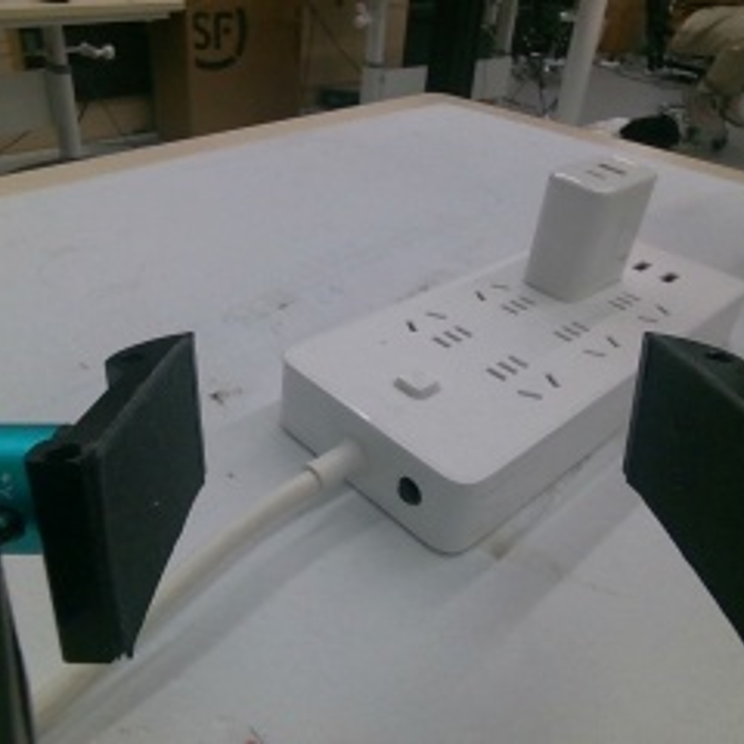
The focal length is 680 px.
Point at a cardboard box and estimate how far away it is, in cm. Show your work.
Pixel: (227, 44)
Edges: (153, 69), (299, 69)
Size in pixels = 299 - 153 = 146 px
True size ~ 56.8 cm
Distance from the camera = focal length * true size / size in pixels = 680 * 56.8 / 146 = 264.5 cm
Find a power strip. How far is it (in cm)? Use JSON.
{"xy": [472, 379], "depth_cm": 22.9}
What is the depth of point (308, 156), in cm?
51.2
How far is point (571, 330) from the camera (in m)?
0.263
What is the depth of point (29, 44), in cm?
188.8
